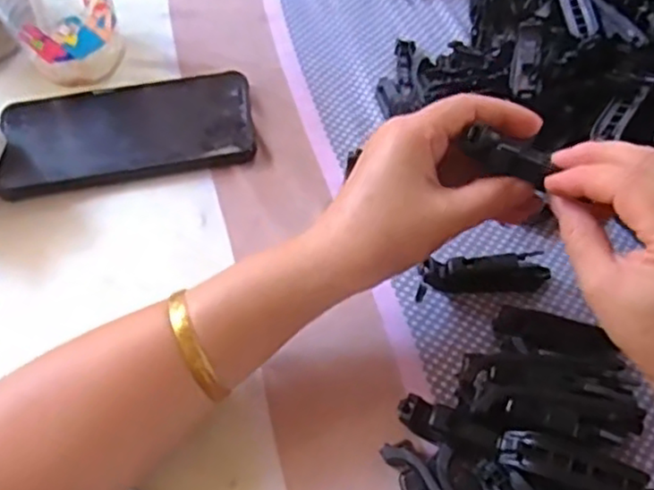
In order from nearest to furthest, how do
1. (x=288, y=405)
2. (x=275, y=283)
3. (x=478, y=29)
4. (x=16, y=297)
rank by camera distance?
(x=275, y=283) < (x=288, y=405) < (x=16, y=297) < (x=478, y=29)

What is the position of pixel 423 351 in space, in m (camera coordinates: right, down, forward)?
(0.053, 0.059, 0.364)

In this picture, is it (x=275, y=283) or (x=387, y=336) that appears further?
(x=387, y=336)

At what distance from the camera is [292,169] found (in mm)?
429

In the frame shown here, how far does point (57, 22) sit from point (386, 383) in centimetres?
30.5

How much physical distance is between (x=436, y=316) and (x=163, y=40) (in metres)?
0.290

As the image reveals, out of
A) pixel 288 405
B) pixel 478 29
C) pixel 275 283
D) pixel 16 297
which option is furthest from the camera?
pixel 478 29

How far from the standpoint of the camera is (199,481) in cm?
33.3

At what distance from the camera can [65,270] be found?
403 millimetres

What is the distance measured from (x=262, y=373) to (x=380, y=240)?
112 mm

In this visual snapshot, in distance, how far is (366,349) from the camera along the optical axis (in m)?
0.370

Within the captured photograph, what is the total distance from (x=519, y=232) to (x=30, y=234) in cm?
29.6

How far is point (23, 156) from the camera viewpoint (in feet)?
1.431

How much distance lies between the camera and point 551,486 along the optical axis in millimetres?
307

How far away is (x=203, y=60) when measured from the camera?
0.485 metres

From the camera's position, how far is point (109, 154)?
1.411ft

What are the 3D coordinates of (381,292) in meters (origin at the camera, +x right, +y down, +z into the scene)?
(0.032, 0.028, 0.383)

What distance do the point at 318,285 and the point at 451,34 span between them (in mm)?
261

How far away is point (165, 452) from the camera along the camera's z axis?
0.331m

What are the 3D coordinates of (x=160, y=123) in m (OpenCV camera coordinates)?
(-0.110, -0.080, 0.448)

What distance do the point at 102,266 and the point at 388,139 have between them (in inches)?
7.76

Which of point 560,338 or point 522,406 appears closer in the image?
point 522,406

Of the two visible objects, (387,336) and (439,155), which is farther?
(387,336)
